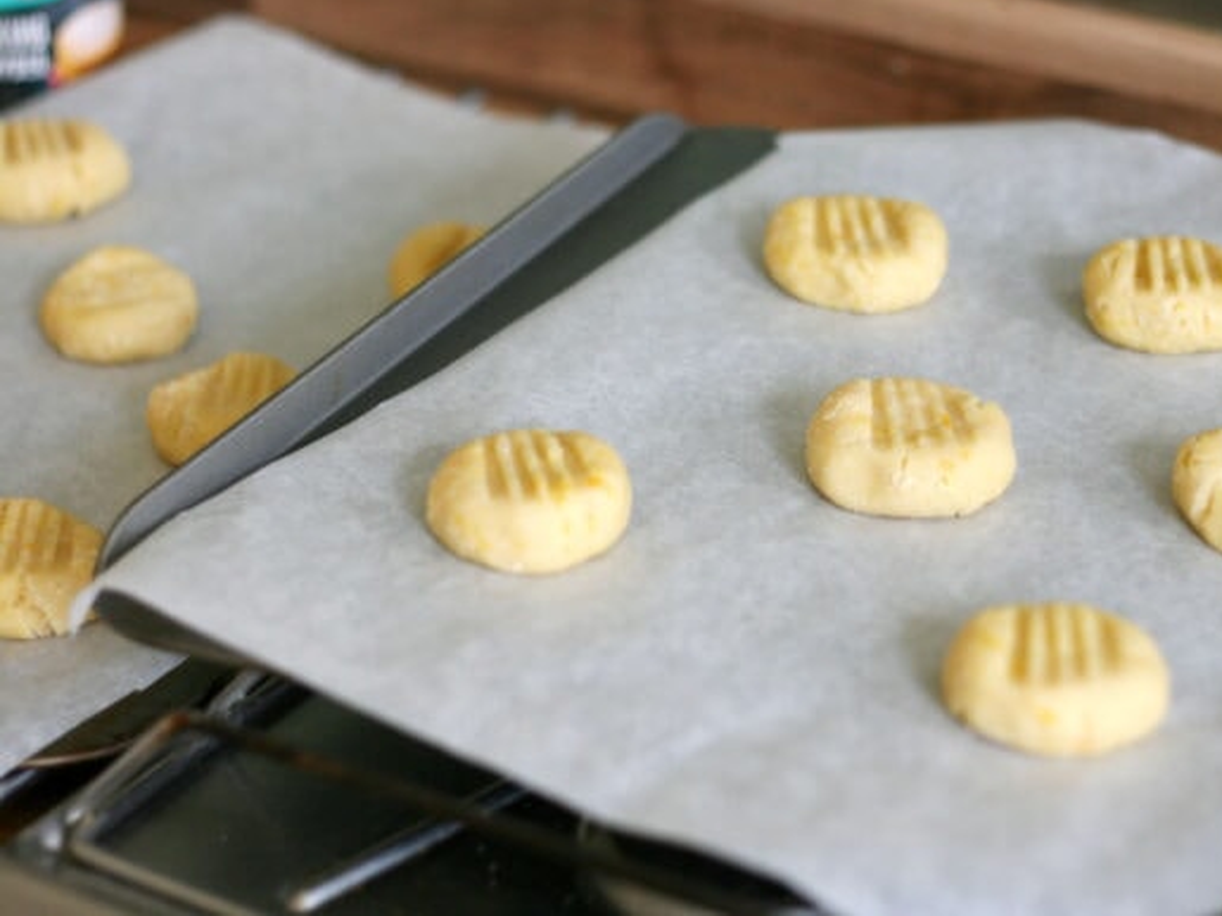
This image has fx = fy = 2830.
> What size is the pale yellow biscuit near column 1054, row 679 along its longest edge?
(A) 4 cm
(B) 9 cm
(A)
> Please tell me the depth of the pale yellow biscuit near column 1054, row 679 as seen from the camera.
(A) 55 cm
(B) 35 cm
(A)
